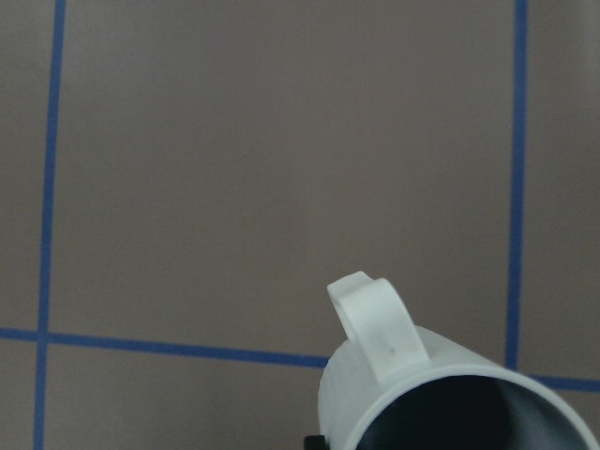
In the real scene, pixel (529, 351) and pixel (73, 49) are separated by 17.4 in, point to point.
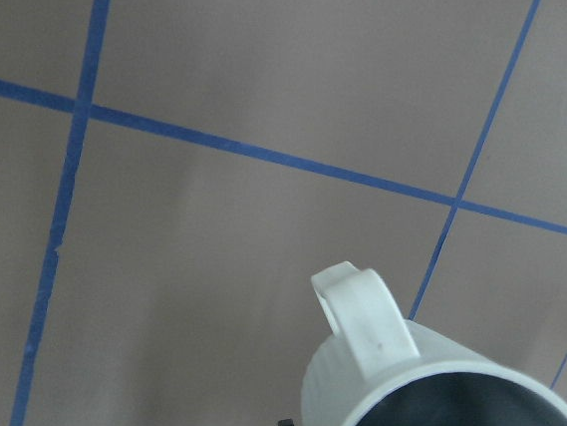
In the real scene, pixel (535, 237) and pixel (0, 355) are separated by 23.9 in, point to point.
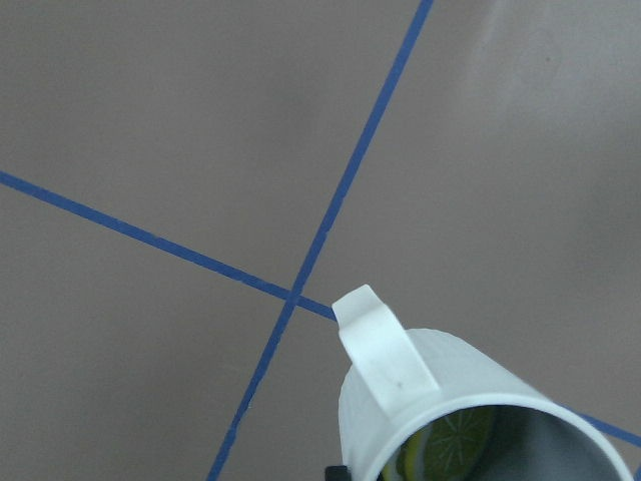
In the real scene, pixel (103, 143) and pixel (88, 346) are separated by 7.0 in, point to point.
